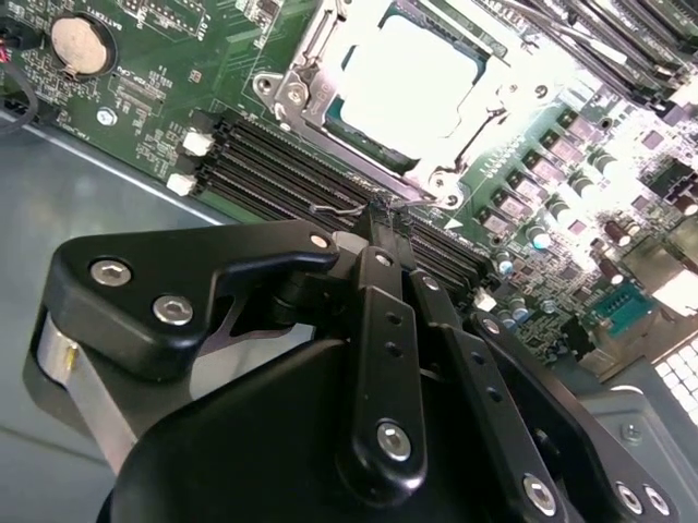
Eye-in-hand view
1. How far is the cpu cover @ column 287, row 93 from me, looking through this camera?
16.8 cm
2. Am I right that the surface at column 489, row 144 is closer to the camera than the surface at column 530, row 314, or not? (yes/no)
yes
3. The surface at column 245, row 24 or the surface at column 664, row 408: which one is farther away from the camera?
the surface at column 664, row 408
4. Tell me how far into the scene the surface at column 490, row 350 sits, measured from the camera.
10.9 cm
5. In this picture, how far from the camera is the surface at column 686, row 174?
17.4 cm
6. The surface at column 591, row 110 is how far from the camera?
17.2 cm
